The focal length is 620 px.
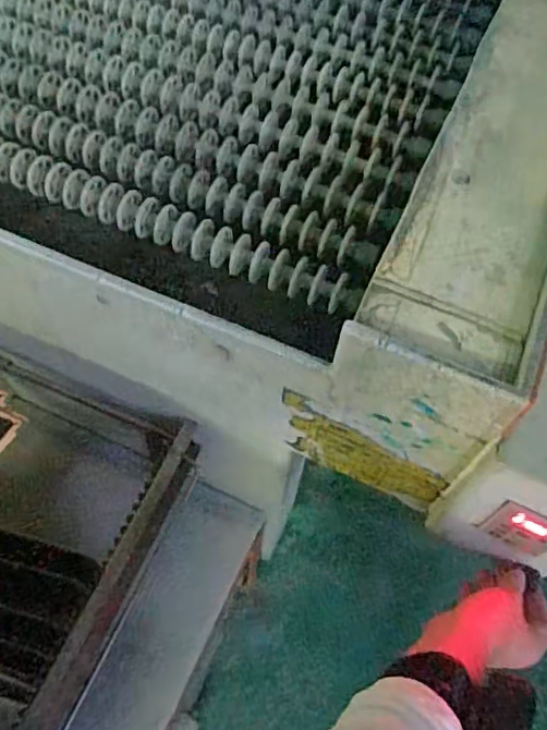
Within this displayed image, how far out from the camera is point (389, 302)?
0.475 m

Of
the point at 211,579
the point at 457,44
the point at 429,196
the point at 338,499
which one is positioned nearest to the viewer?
the point at 429,196

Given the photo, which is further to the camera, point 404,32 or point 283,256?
point 404,32

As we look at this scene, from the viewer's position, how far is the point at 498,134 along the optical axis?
58.9cm

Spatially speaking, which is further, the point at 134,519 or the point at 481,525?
the point at 134,519

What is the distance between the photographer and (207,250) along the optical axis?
1.933ft

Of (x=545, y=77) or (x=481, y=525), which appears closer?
(x=481, y=525)

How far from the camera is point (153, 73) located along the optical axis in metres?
0.689

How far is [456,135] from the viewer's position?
57.5 cm

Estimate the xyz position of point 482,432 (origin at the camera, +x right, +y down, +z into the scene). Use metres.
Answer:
(0.165, 0.053, 0.485)

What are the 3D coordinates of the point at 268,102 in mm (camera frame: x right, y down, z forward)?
(-5, -290, 681)

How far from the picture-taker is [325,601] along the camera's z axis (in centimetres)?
133.5

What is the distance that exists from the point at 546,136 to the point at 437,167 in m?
0.131

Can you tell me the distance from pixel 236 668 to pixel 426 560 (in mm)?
457

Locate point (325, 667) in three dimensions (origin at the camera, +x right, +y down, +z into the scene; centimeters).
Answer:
(10.3, 59.4, 121.4)

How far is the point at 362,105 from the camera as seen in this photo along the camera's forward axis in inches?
27.12

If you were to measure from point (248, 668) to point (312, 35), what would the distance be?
1138 millimetres

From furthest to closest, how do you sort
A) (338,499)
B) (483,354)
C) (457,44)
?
(338,499), (457,44), (483,354)

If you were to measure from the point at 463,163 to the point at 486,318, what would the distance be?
0.555 feet

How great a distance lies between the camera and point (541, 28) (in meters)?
0.677

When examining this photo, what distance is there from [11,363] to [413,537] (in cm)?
94.8

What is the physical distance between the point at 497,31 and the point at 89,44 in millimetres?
456

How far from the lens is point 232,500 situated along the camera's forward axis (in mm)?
950
